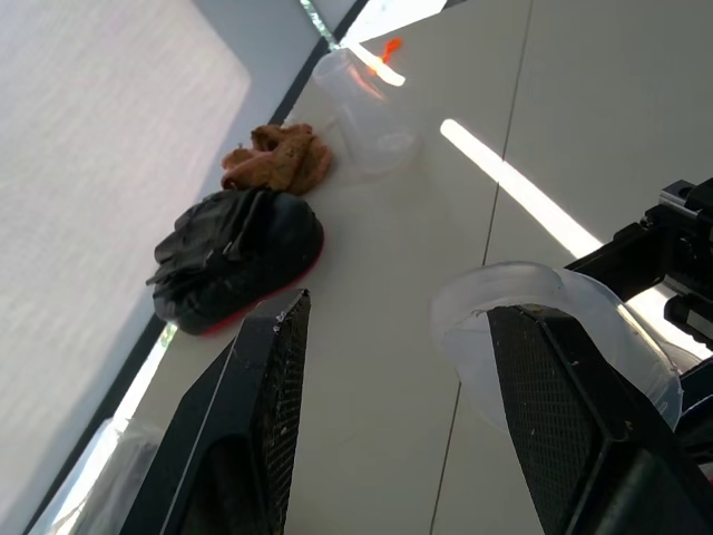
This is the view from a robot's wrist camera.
Input: What is the distance between the camera and pixel column 31, row 198?
[a] 2230 millimetres
[b] 623 millimetres
[c] 1458 millimetres
[d] 953 millimetres
Output: [b]
Input: Check: pixel column 252, row 200 nearer than 600 millimetres to camera?
[a] Yes
[b] No
Output: [a]
Input: Camera distance of pixel column 527, row 470?
[a] 56 millimetres
[b] 85 millimetres
Output: [b]
Input: dist pixel column 133, row 254 to pixel column 585, row 407?
[a] 238 millimetres
[b] 131 millimetres
[c] 791 millimetres
[d] 434 millimetres
Output: [c]
